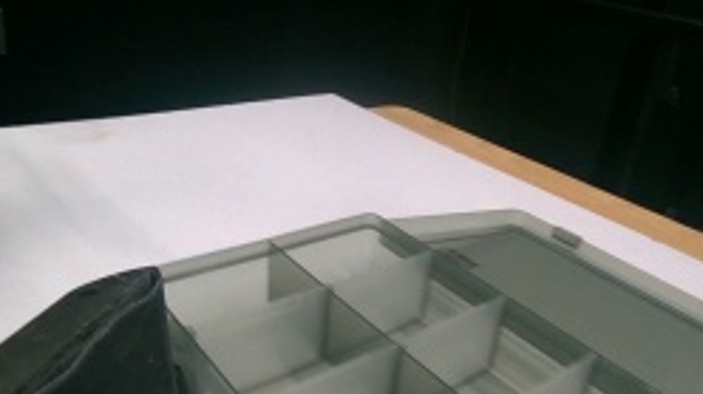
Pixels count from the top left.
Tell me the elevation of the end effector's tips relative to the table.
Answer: 12.8 cm
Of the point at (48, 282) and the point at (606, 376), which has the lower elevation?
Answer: the point at (48, 282)
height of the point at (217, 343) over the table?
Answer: 3.3 cm
